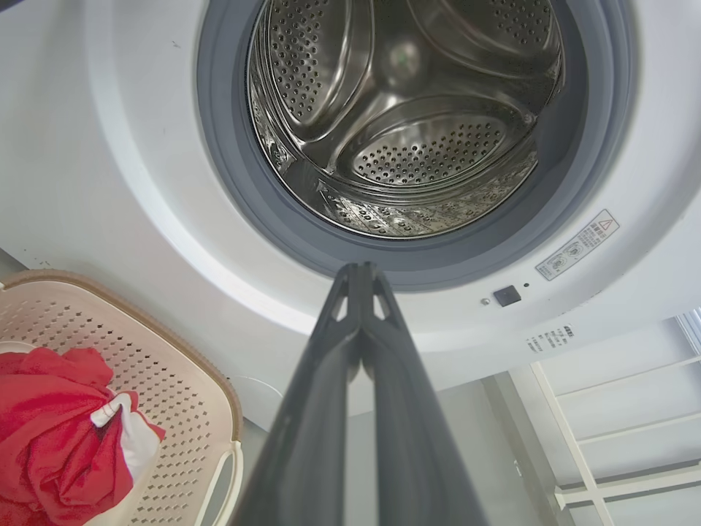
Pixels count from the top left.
<question>Depth ordering question: point (19, 59) in front of point (177, 312) relative to the camera? Return JSON.</question>
<answer>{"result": true}</answer>
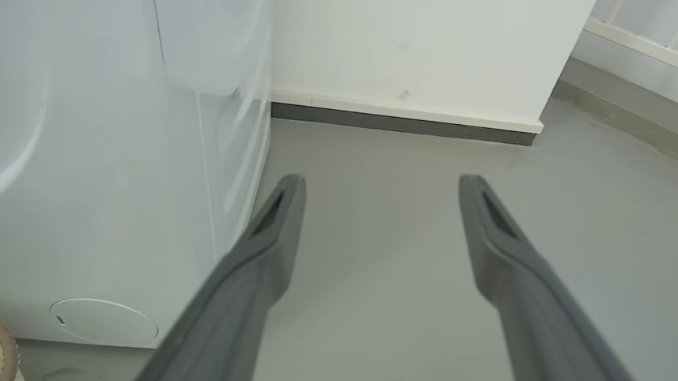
<question>Depth ordering question: point (668, 374) in front of point (486, 64) relative to the camera? Return JSON.</question>
<answer>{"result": true}</answer>
